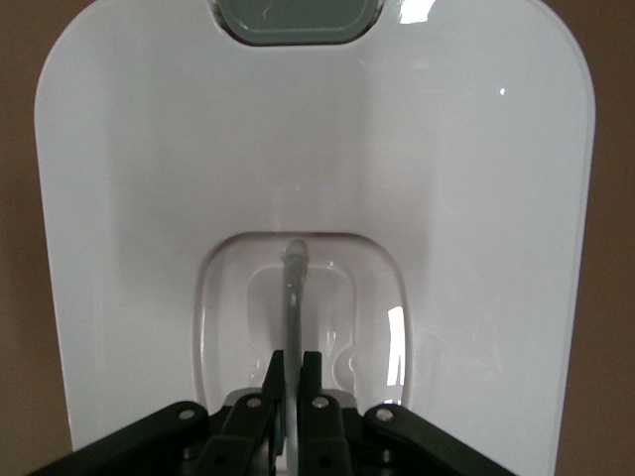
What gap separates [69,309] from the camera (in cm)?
18.7

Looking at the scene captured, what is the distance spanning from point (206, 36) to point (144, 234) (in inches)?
3.52

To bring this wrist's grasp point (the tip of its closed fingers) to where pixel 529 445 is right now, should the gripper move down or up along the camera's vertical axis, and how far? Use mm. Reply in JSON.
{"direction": "down", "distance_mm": 33}

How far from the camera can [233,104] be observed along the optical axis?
163mm

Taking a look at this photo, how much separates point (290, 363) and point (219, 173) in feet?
0.280

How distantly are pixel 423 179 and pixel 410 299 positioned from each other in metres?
0.053

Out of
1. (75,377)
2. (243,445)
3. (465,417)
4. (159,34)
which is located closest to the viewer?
(243,445)

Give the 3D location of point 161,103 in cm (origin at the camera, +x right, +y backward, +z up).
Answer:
(-6.8, -16.2, 5.9)

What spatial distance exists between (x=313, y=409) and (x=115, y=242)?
122 mm

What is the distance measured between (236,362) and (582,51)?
0.220 metres

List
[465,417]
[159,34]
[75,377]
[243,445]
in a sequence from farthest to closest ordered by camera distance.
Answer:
[75,377] → [465,417] → [159,34] → [243,445]

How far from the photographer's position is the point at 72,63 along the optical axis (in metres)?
0.158

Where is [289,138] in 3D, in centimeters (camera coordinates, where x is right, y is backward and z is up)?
(-1.3, -16.3, 4.4)

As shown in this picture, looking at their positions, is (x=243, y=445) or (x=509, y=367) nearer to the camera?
(x=243, y=445)

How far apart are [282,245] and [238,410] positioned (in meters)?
0.075

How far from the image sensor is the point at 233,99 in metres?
0.162

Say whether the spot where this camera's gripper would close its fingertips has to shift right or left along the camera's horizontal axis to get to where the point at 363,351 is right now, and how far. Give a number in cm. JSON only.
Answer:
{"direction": "right", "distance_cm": 3.0}

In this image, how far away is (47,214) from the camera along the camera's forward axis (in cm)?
17.5

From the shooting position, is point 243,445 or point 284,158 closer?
point 243,445

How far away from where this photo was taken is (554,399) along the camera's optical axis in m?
0.172

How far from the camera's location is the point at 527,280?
16.6 cm

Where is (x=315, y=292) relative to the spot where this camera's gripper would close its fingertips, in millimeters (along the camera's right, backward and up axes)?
(8, -8, 40)

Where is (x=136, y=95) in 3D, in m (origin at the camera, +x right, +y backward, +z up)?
(-0.078, -0.162, 0.062)

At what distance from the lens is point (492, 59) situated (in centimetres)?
15.2

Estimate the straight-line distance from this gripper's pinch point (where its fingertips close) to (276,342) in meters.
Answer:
0.023

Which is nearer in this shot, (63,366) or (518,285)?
(518,285)

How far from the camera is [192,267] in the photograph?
0.176 m
